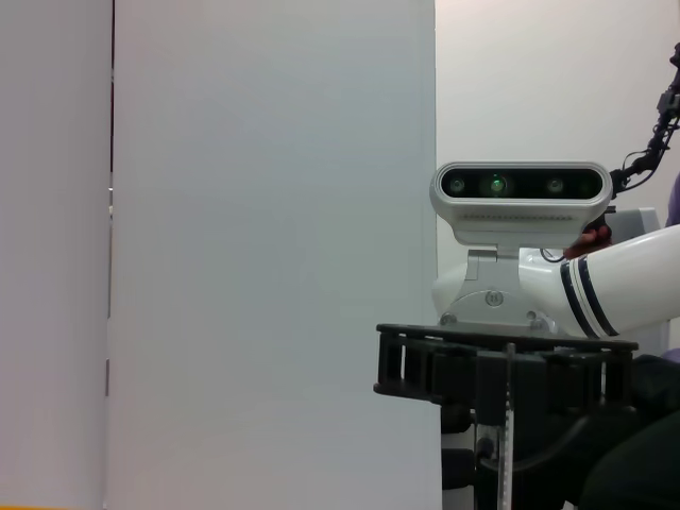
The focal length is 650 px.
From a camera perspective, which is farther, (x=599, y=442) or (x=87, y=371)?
(x=599, y=442)

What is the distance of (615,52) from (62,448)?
2.802m

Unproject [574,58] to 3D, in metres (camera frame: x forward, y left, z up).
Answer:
(2.815, -1.039, 0.859)

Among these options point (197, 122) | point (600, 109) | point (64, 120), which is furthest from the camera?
point (600, 109)

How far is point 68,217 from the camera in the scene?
0.717m

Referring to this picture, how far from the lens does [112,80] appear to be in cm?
82.0

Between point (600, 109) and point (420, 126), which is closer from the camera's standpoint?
point (420, 126)

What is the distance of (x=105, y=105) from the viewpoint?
31.58 inches

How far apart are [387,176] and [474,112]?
221.2cm

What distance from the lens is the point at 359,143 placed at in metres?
0.772

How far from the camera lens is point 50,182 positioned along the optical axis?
2.245 ft

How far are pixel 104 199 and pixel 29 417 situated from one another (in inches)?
10.86

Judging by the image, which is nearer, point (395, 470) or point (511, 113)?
point (395, 470)

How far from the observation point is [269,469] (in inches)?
29.80

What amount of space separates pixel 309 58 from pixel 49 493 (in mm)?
564

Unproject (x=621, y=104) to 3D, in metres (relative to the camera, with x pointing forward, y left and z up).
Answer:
(2.774, -1.222, 0.652)

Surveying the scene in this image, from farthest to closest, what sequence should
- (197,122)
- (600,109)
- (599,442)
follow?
(600,109) → (599,442) → (197,122)

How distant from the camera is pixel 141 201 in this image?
31.66 inches

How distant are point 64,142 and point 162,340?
0.831ft

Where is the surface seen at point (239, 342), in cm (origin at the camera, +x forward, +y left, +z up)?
(77.5, 11.2, -10.1)

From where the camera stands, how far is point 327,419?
753 millimetres

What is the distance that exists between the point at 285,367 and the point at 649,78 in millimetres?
2610

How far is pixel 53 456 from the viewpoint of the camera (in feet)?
2.246
